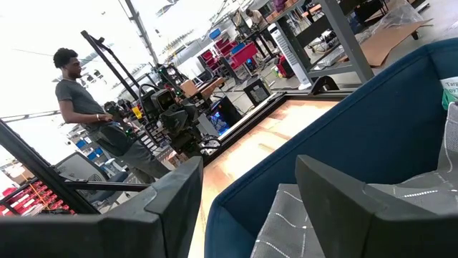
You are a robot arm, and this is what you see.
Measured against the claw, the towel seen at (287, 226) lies right.
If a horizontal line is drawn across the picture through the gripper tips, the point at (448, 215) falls below it.
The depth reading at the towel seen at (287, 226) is 19.4 cm.
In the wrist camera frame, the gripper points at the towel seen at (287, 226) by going down.
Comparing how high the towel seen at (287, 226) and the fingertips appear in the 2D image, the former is lower.
